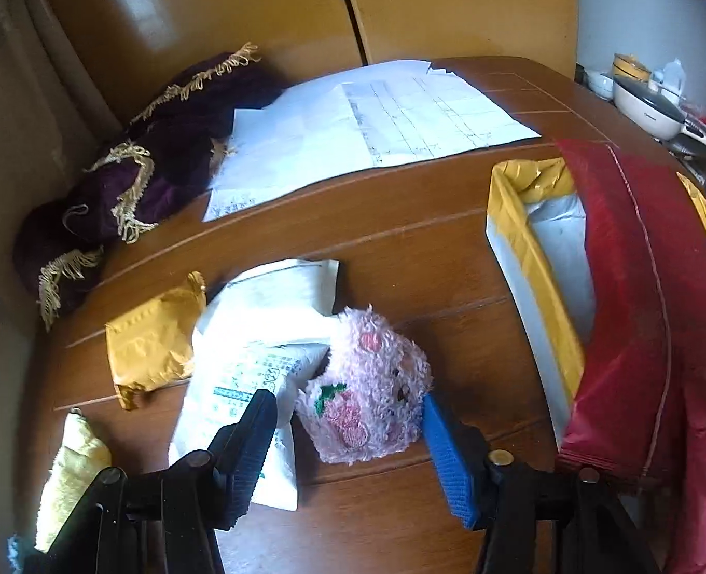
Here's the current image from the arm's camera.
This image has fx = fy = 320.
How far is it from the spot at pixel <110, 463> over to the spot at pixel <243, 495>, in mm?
Close to 148 mm.
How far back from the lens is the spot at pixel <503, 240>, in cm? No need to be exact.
I'd say 14 cm.
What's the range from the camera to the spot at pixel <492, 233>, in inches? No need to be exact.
Approximately 6 in.
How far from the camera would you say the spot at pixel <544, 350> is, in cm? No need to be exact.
I'd say 11 cm.
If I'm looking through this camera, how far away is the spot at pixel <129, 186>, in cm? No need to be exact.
The depth is 25 cm.
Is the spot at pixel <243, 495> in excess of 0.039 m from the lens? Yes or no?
Yes.
